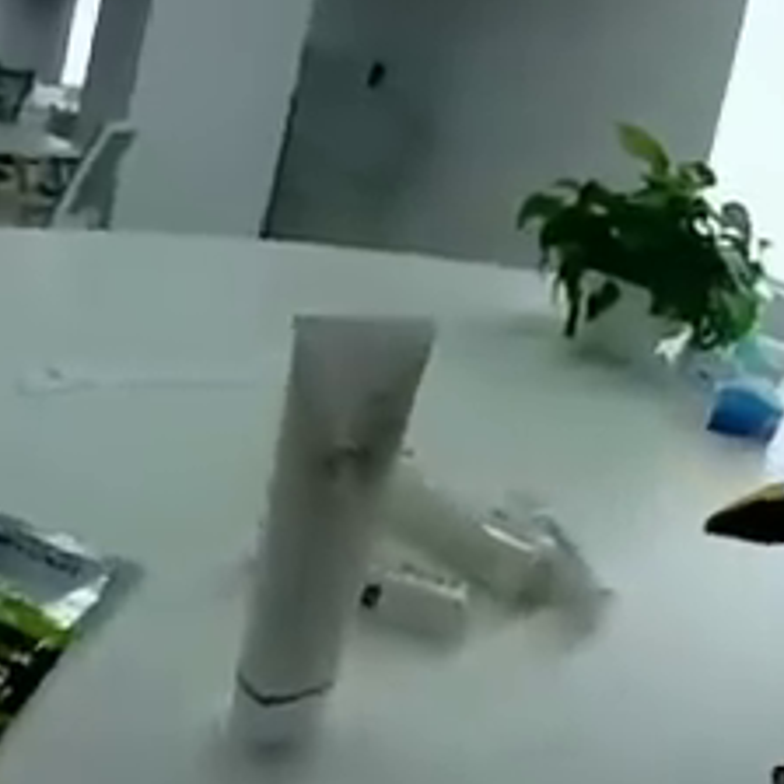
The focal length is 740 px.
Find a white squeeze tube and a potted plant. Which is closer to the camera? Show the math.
White squeeze tube: at (355, 372), depth ~ 23.2 cm
Potted plant: at (649, 264), depth ~ 98.2 cm
Compare the depths: 23.2 < 98.2
Closer to the camera: white squeeze tube
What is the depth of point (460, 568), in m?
0.453
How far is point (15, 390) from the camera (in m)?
0.548
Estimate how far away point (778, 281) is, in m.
2.166
